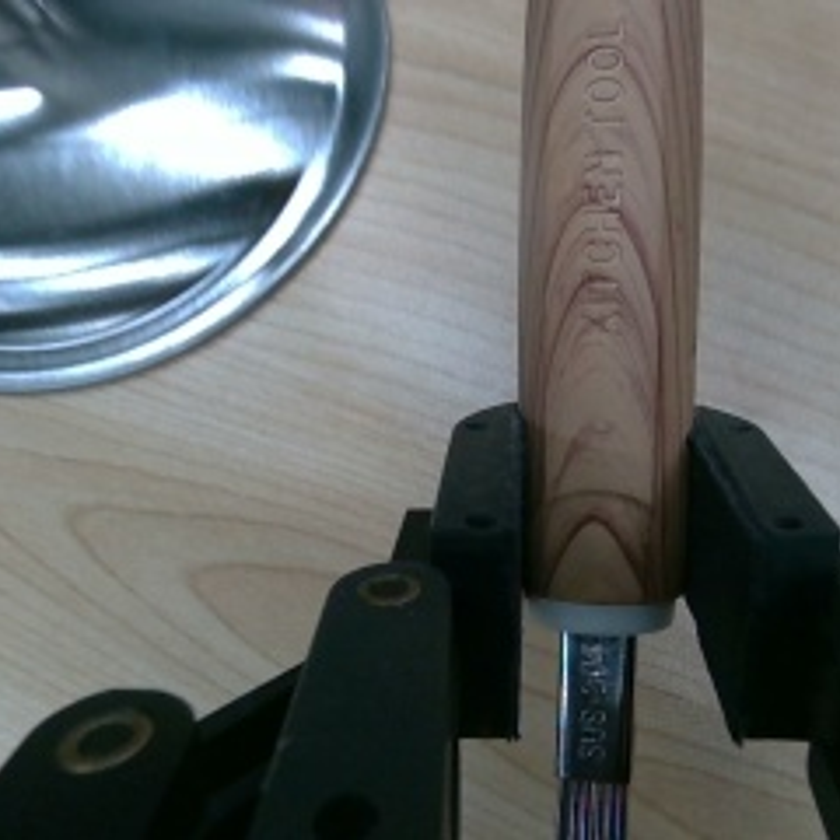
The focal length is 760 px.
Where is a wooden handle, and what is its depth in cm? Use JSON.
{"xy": [614, 71], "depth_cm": 8.9}
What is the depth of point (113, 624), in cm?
14.7
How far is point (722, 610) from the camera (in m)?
0.082
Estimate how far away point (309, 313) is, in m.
0.158
